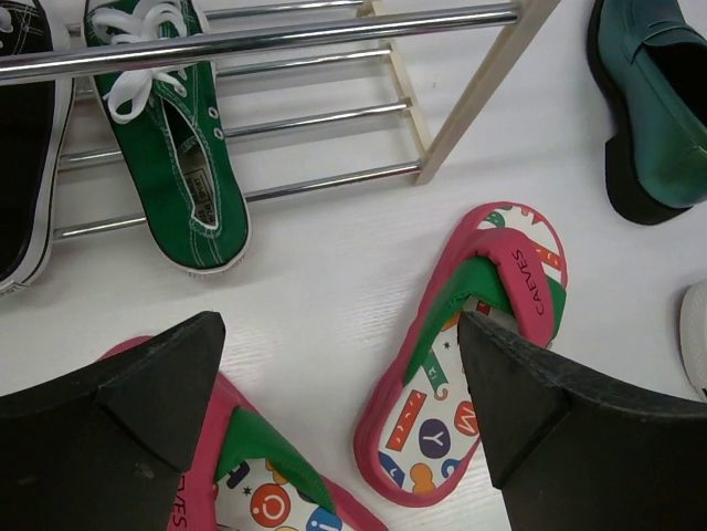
Prompt: In the camera's view, which way would the green sneaker at pixel [160, 110] need to slide to line up with the dark sneaker at pixel [35, 107]: left or right?
A) right B) left
Response: B)

Prompt: If the dark sneaker at pixel [35, 107] were slid sideways to the nearer side edge of the photo, which edge would it reach, left or right?
A) right B) left
Response: B)

Prompt: Which side of the pink-red patterned flip-flop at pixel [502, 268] do I nudge, left or right, so it ends up closer to the middle of the image?
A) left B) right
Response: B)

